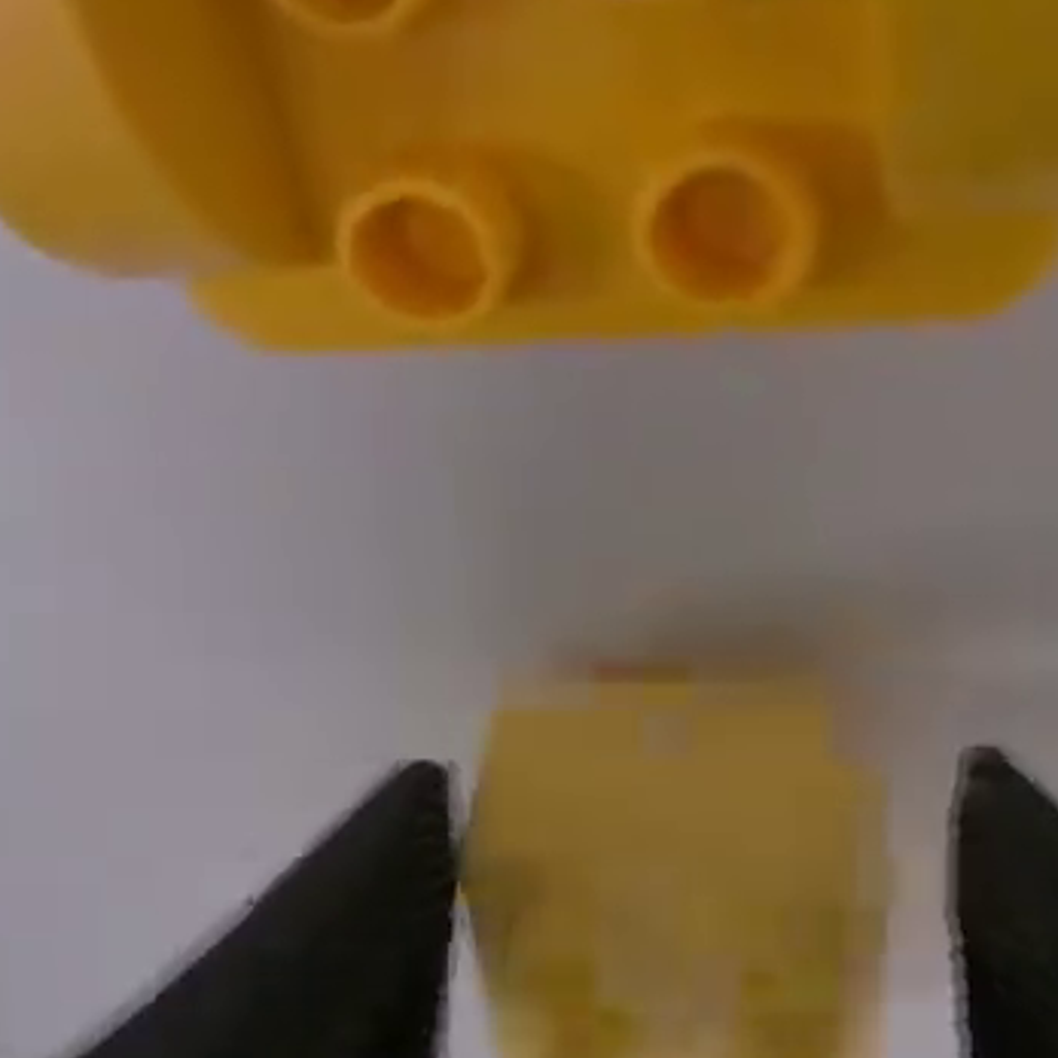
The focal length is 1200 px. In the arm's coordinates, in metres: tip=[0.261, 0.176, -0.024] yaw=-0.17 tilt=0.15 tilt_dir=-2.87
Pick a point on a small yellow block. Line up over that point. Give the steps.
Small yellow block: pixel (678, 888)
Spot straight below the gripper: (704, 821)
Error right in the image ~ -0.001 m
Error up in the image ~ 0.005 m, ignoring height (the point only appears below the landing spot because of the viewpoint)
Image right, in the arm's axes = (cos(yaw), sin(yaw)) = (cos(-0.17), sin(-0.17)) = (0.986, -0.169)
Image up, in the arm's axes = (-sin(yaw), cos(yaw)) = (0.169, 0.986)
Move = error right * image right + error up * image up = -0.001 * (0.986, -0.169) + 0.005 * (0.169, 0.986) = (0.000, 0.005) m
Goal = tip + move = (0.261, 0.176) + (0.000, 0.005) = (0.261, 0.181) m
Distance to move = sqrt(0.000**2 + 0.005**2) = 0.005 m
Already lined up (within 0.02 m)? 0.005 < 0.02, so yes
